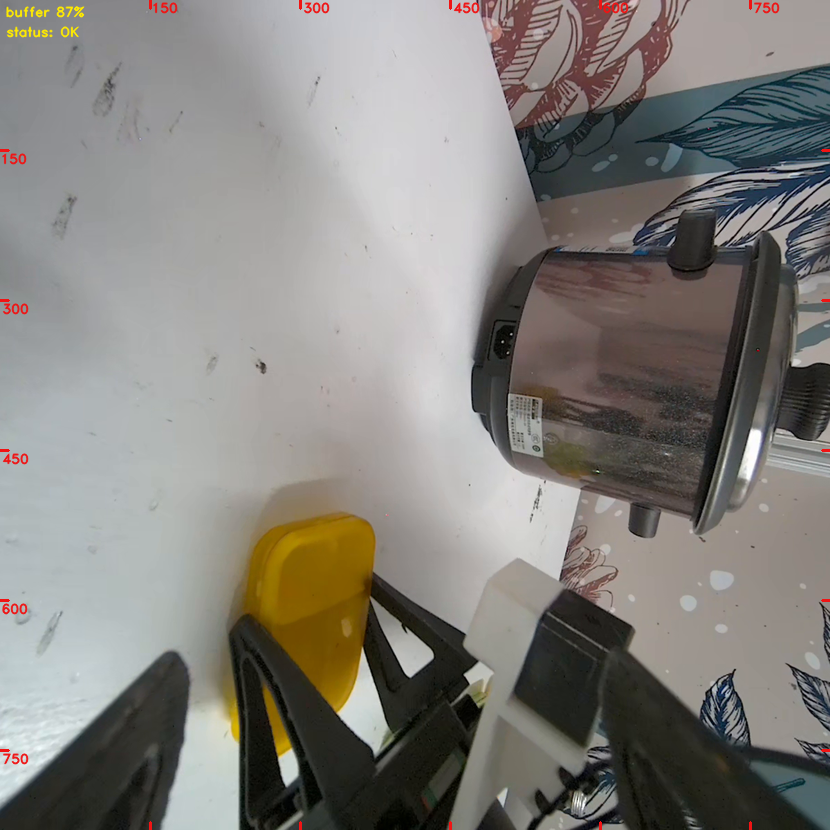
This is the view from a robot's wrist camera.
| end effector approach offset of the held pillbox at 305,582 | 93 millimetres. |
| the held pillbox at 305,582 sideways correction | Left by 39 millimetres. |
